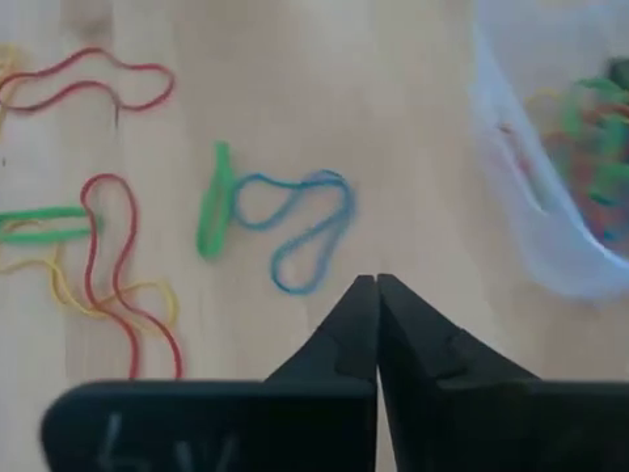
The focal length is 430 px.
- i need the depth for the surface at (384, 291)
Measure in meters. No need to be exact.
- 0.10 metres
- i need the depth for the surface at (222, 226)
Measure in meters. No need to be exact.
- 0.26 metres
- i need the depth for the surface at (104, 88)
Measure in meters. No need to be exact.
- 0.32 metres
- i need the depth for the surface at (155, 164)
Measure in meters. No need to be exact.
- 0.28 metres
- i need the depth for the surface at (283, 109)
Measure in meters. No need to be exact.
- 0.28 metres
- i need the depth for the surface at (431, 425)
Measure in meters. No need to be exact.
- 0.06 metres
